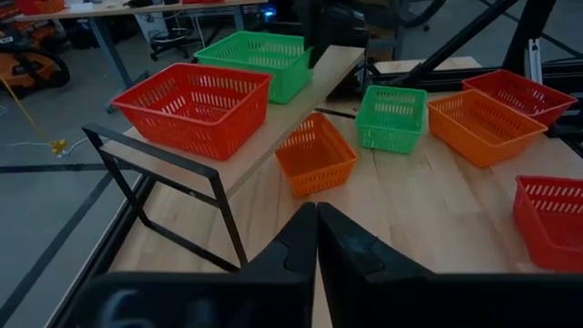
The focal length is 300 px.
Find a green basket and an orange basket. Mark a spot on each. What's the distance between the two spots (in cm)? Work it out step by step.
Green basket: pixel (264, 53), depth ≈ 47.6 cm
Orange basket: pixel (316, 156), depth ≈ 53.8 cm
Offset across the image ≈ 18.7 cm
Depth offset = 53.8 - 47.6 = 6.2 cm
Straight-line distance = √(offset across the image² + depth offset²) = √(18.7² + 6.2²) = 19.7 cm
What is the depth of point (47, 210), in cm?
166.2
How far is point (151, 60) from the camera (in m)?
3.325
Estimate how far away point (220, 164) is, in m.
0.315
